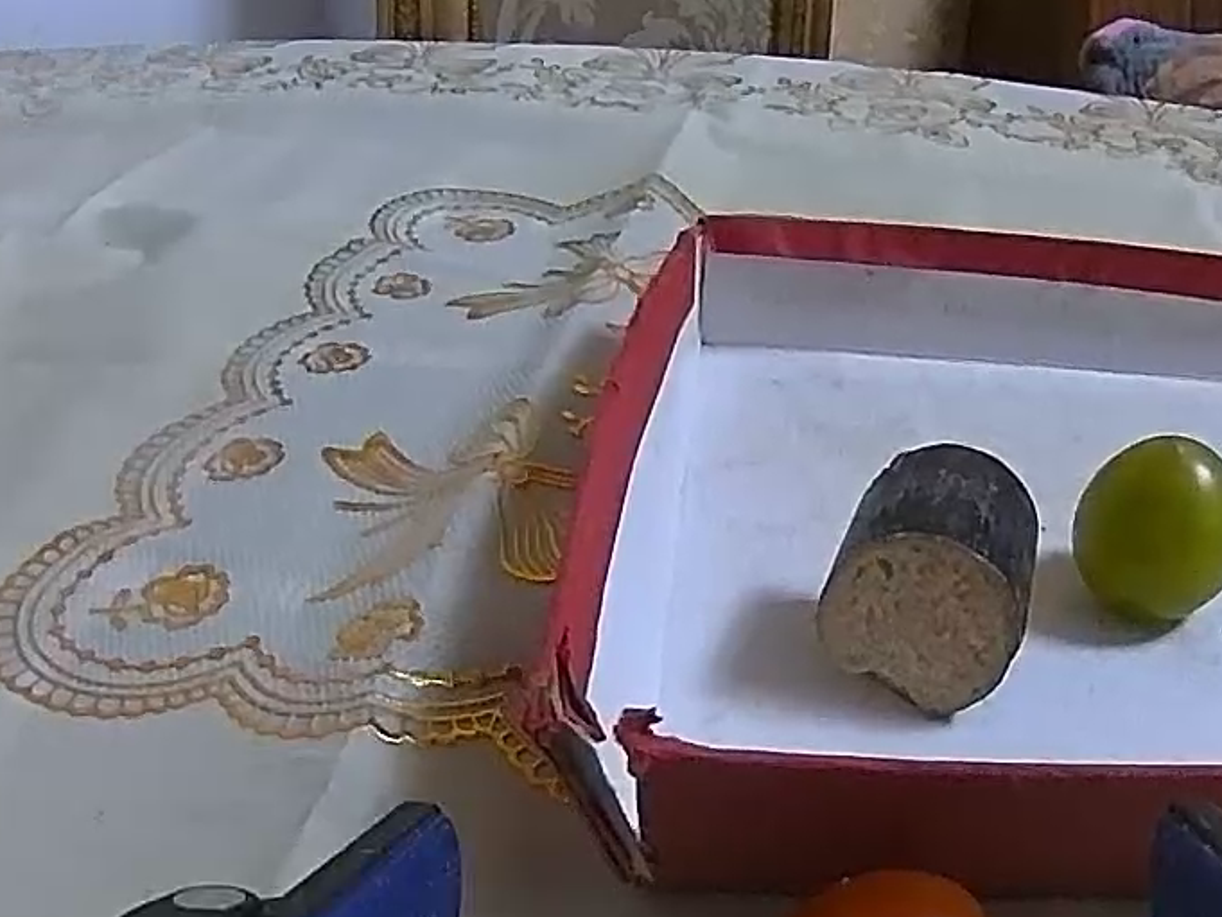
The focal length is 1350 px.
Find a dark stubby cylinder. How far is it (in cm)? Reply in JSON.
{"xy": [925, 598], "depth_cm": 21.5}
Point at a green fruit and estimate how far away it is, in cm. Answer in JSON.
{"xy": [1163, 517], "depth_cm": 24.0}
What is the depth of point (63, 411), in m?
0.290
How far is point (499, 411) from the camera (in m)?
0.305
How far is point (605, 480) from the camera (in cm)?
23.0
